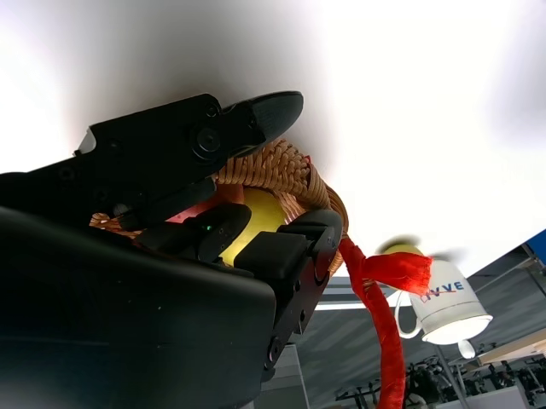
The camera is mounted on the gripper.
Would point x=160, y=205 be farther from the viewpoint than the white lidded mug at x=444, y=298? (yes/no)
no
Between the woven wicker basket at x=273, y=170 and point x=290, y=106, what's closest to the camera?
Going with point x=290, y=106.
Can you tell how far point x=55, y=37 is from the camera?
17 cm, roughly.
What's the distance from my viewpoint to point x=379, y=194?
Roughly 33 cm.
